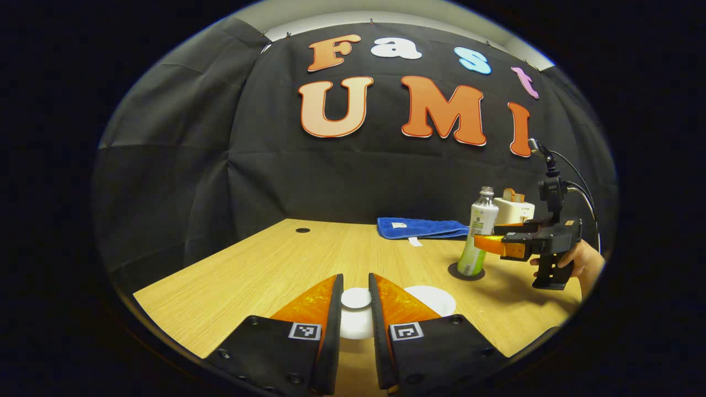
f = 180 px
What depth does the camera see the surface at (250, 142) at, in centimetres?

approx. 68 centimetres

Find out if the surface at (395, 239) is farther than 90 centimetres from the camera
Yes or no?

no

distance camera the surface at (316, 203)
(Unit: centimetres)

approx. 81 centimetres

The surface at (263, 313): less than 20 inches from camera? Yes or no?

yes

